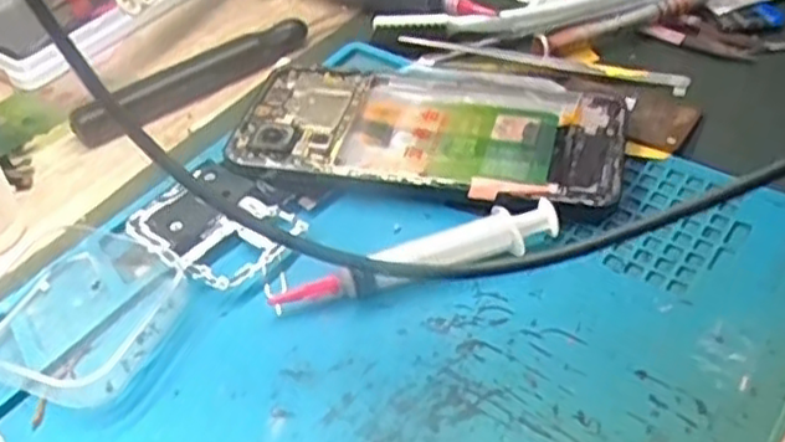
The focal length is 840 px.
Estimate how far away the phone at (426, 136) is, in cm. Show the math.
Opposite edges: (242, 121), (625, 146)
True span parallel to the image plane ≈ 16.2 cm
Span in the image = √((625 - 242)² + (146 - 121)²) = 384 px
Distance = focal length · true span / span in the image = 840 · 16.2 / 384 = 35.4 cm
